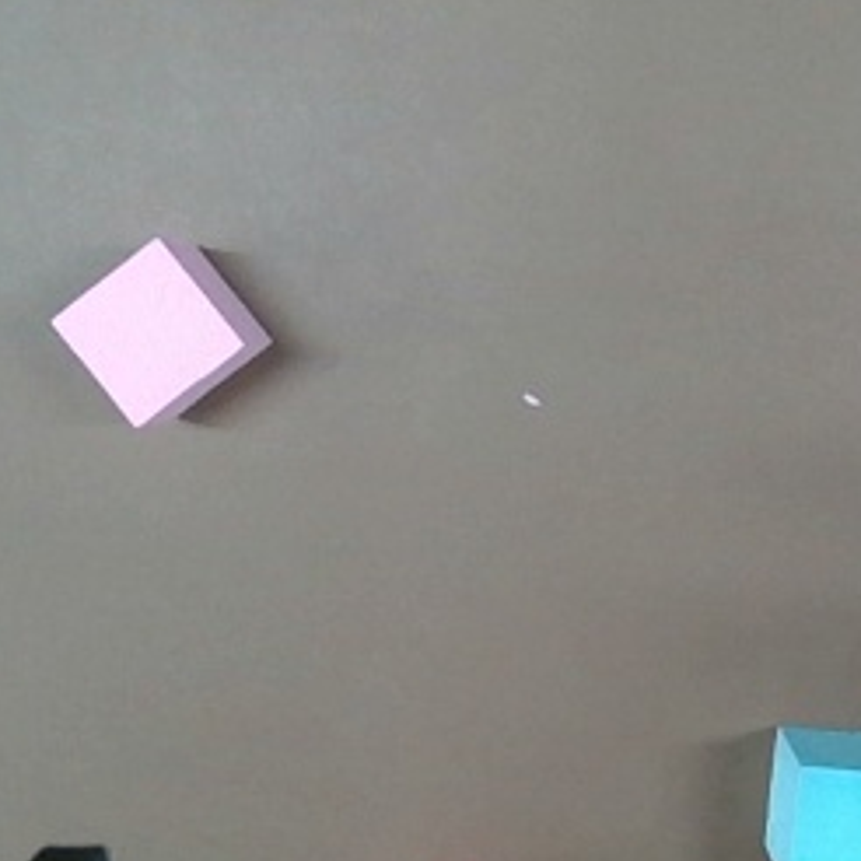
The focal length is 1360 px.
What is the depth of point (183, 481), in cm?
65.5
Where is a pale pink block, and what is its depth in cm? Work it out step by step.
Pixel: (162, 330)
Endpoints: (98, 382), (221, 283)
Apparent span = √((221 − 98)² + (382 − 283)²) = 158 px
Physical span ≈ 6.8 cm
Depth = focal length × physical span ÷ apparent span = 1360 × 6.8 ÷ 158 = 58.5 cm
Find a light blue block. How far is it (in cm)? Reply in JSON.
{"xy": [848, 792], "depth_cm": 61.5}
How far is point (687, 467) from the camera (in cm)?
66.1
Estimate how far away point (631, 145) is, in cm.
64.7
